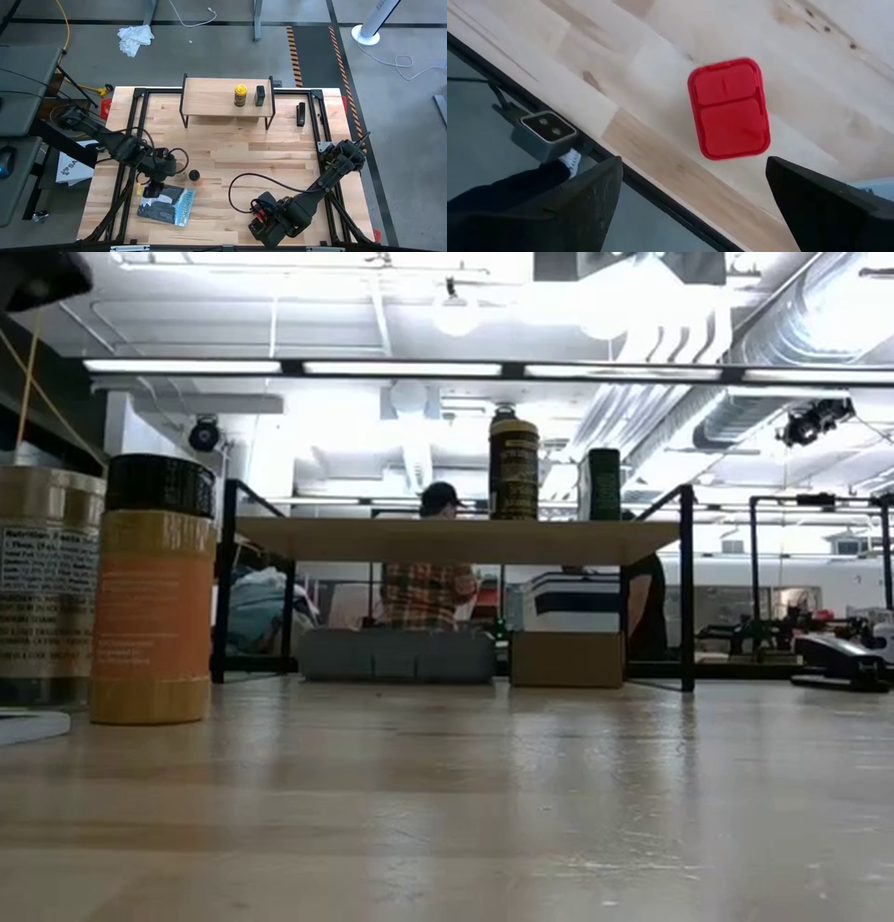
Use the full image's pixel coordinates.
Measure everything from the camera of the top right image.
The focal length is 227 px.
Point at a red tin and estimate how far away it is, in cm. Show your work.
Location: (728, 108)
Opposite edges: (722, 61), (736, 158)
Size in pixels = √((736 - 722)² + (158 - 61)²) = 98 px
Physical size ≈ 6.5 cm
Distance = focal length · physical size / size in pixels = 227 · 6.5 / 98 = 15.1 cm
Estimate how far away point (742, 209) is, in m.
0.248
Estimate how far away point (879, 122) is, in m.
0.206
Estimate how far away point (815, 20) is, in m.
0.200
